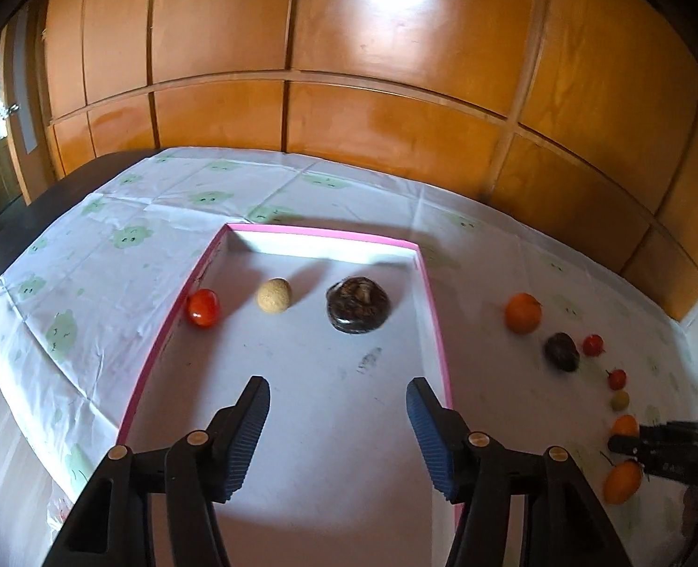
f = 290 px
The camera's distance to the spot at pixel (346, 155) comes out to 19 inches.
The range from the camera to the spot at pixel (315, 255) is 11 inches.
The spot at pixel (154, 437) appears at a camera distance of 5 inches.
Given the spot at pixel (137, 455) and the spot at pixel (344, 425), the farther one from the lens is the spot at pixel (344, 425).
